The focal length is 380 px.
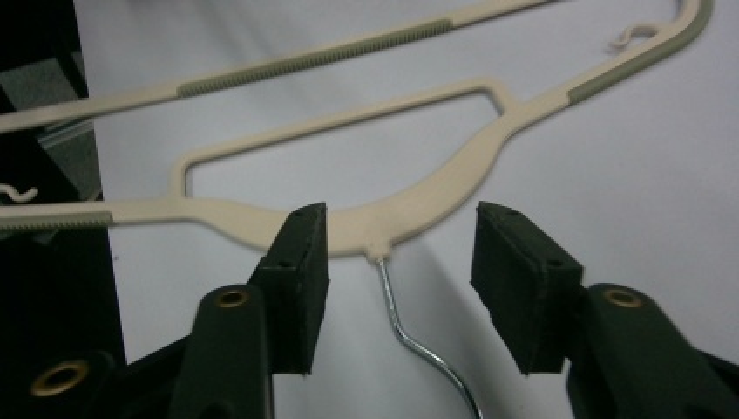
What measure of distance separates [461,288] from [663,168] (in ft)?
0.311

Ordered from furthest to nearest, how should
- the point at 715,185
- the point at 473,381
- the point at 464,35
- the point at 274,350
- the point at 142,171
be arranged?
the point at 464,35 → the point at 142,171 → the point at 715,185 → the point at 473,381 → the point at 274,350

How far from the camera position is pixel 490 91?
0.174 metres

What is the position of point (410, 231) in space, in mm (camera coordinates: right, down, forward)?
(15, 8, 139)

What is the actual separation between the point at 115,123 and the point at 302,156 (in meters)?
0.103

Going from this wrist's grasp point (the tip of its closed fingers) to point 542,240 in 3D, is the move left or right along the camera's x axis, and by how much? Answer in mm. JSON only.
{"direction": "right", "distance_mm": 27}

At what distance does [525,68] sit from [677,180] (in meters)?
0.081

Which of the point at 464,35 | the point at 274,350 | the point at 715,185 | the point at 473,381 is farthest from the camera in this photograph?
the point at 464,35

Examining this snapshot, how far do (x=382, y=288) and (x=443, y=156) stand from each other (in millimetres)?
63

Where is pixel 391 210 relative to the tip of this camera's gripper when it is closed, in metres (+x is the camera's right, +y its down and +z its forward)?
(0.000, -0.006, 0.033)

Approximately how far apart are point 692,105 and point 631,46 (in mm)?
43

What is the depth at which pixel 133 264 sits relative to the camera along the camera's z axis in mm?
145

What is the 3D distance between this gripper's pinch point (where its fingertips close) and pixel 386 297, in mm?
28

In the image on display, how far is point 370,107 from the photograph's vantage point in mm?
176

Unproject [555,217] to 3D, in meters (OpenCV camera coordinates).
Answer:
(0.068, 0.003, 0.139)

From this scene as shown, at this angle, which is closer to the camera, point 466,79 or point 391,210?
point 391,210

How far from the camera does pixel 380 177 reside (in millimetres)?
156

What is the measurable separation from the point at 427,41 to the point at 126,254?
174mm

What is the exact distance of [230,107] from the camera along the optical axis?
7.38 inches

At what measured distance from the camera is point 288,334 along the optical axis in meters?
0.072

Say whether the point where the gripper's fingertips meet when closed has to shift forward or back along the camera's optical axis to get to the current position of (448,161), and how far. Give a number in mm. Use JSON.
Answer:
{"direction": "forward", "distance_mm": 43}

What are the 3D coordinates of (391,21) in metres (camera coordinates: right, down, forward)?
(0.013, -0.106, 0.214)

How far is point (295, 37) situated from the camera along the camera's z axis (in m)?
0.214

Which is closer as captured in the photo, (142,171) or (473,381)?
(473,381)

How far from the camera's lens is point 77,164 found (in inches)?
42.32

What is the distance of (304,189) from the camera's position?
157mm

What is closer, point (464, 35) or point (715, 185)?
point (715, 185)
